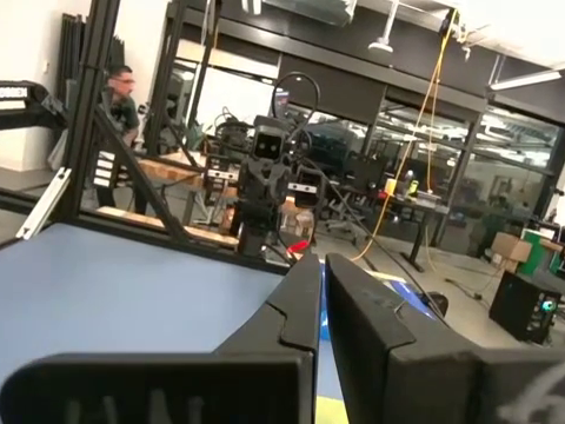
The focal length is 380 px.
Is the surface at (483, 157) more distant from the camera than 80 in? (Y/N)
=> Y
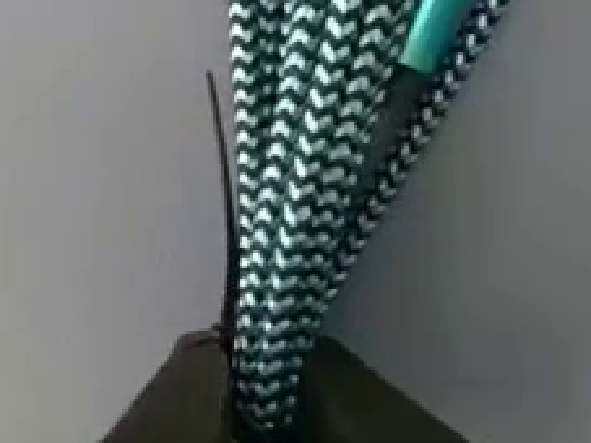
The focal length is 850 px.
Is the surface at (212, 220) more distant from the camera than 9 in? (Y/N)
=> N
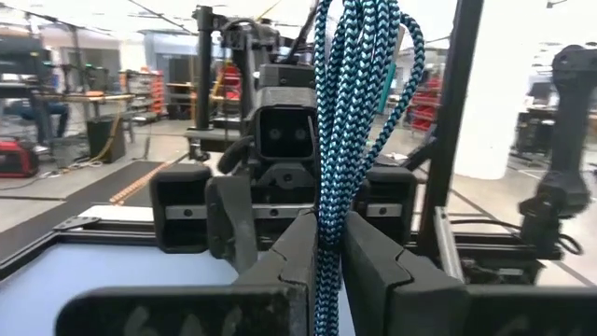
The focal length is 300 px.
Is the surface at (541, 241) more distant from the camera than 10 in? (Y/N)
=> Y
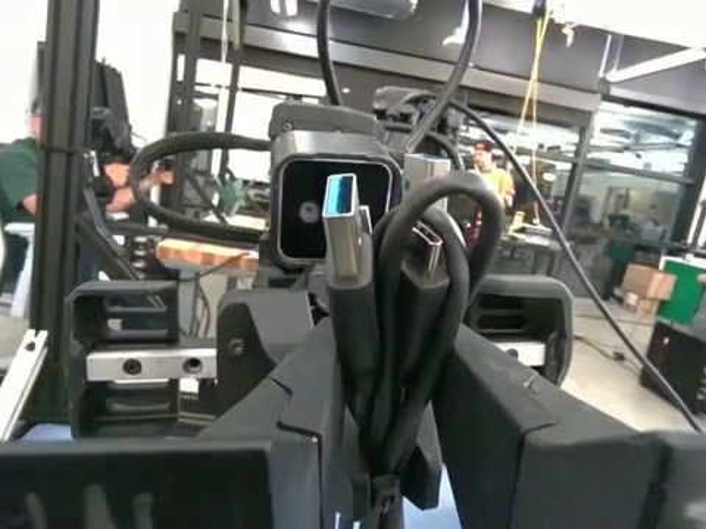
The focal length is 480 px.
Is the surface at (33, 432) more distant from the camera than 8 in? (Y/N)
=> Y
